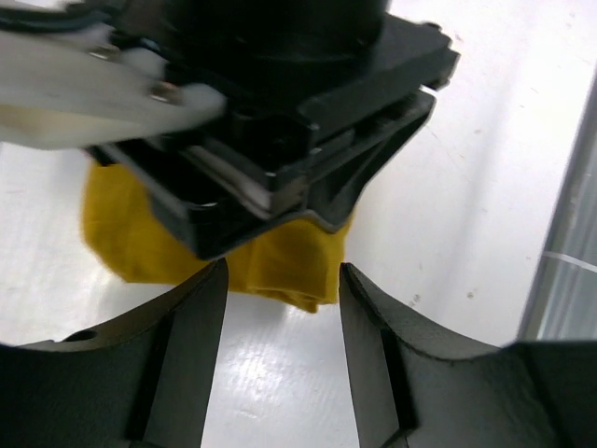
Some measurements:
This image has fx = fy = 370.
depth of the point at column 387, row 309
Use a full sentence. Looking through the camera, the point at column 387, row 309 is about 95 mm away.
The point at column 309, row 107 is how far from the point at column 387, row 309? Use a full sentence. Between the point at column 387, row 309 and the point at column 309, row 107, the distance is 57 mm.
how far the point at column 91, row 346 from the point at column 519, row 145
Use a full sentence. A string stretched from the point at column 91, row 346 to the point at column 519, row 145 would measure 264 mm.
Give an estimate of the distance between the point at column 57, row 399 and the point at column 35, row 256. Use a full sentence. From the point at column 57, row 399 to the point at column 35, row 256 it is 151 mm.
